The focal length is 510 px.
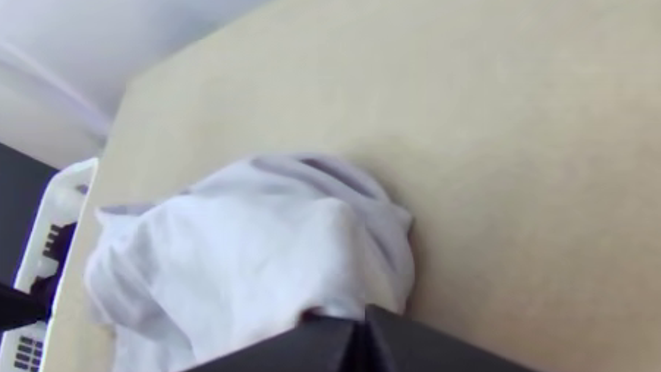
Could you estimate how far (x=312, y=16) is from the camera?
0.444 m

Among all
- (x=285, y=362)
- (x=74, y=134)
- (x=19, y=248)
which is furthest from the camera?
(x=19, y=248)

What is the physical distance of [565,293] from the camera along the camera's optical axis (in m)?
0.202

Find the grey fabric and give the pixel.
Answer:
[249, 255]

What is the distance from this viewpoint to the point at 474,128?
27.2 centimetres

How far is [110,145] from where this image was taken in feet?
2.435

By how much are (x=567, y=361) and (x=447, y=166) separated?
12.7 cm

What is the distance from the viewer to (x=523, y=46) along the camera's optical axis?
268mm

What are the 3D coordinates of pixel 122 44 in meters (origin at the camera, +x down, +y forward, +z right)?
(-0.250, 0.819, -0.373)

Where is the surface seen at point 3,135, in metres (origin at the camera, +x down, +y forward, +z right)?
(-0.157, 1.329, -1.024)

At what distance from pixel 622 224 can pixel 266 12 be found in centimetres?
43.4

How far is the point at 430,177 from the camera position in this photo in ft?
0.924

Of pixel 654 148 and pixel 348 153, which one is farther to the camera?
pixel 348 153

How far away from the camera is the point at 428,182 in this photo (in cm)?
28.0

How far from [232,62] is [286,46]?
0.097m

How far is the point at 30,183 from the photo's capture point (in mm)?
1478

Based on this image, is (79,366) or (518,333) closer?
(518,333)

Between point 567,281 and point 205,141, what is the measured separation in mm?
382
